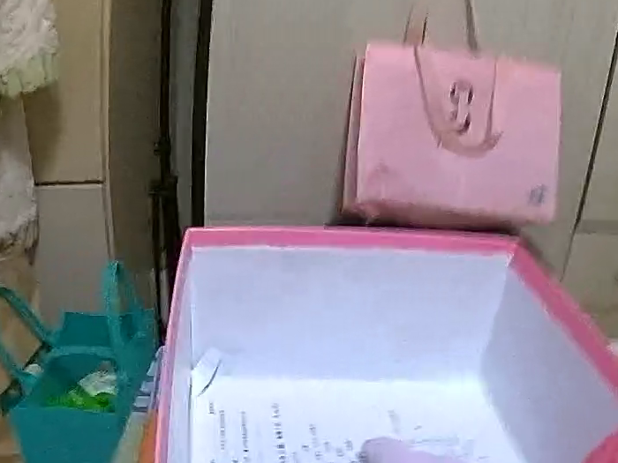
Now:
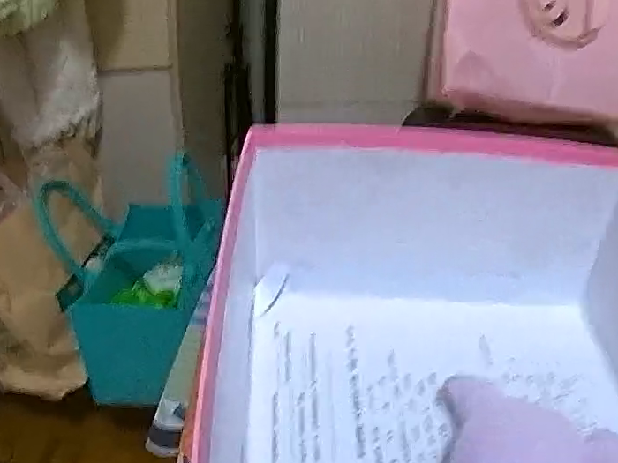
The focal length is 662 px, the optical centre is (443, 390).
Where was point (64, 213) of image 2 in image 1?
[5, 318]
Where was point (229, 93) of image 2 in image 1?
[156, 209]
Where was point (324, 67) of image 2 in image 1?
[246, 181]
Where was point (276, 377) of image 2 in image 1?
[214, 447]
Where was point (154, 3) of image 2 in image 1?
[88, 117]
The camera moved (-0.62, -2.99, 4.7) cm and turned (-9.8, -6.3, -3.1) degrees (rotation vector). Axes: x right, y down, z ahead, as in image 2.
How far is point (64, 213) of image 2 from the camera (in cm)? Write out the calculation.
In image 1: (5, 318)
Lens distortion: too large to triangulate
Depth ≈ 84.0 cm
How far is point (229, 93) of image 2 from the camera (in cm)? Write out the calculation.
In image 1: (156, 209)
Lens distortion: too large to triangulate
Depth ≈ 110.9 cm
